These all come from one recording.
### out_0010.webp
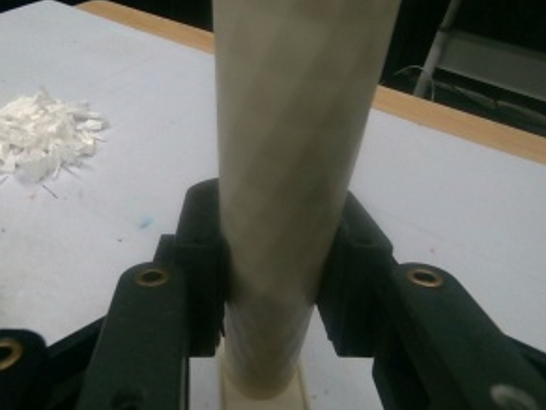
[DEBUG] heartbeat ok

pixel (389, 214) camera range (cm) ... 32.9
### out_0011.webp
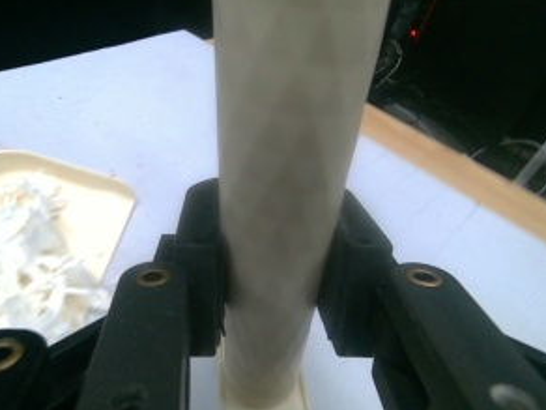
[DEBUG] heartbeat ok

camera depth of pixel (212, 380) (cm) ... 20.5
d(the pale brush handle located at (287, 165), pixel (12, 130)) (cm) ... 32.4
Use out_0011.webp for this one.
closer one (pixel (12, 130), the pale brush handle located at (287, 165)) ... pale brush handle located at (287, 165)
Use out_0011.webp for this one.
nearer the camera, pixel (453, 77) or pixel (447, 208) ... pixel (447, 208)
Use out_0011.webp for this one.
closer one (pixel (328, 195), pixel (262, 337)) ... pixel (328, 195)
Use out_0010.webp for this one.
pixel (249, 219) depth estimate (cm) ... 7.7
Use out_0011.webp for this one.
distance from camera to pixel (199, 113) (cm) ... 37.7
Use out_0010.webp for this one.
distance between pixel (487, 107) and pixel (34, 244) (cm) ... 196.3
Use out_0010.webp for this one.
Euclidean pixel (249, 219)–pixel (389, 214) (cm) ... 26.9
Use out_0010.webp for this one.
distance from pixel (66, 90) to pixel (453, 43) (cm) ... 148.4
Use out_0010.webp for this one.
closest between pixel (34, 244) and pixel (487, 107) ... pixel (34, 244)
